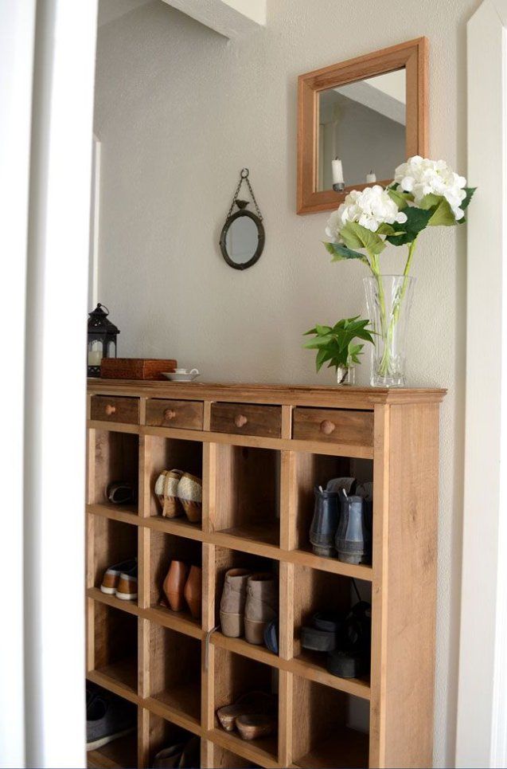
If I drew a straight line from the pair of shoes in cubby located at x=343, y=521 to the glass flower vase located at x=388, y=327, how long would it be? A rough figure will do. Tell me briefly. It comes to 0.4 m.
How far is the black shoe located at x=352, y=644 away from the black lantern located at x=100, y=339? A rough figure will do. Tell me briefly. They're about 1.2 m apart.
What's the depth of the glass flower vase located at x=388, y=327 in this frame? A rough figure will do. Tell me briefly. The depth is 2.2 m.
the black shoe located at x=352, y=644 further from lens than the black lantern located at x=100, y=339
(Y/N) N
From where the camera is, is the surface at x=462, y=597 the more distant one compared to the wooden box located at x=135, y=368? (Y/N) N
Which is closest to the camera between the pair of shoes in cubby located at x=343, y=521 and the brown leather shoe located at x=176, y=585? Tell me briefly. The pair of shoes in cubby is nearer.
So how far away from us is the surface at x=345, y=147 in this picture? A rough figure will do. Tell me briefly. Somewhere near 2.4 m.
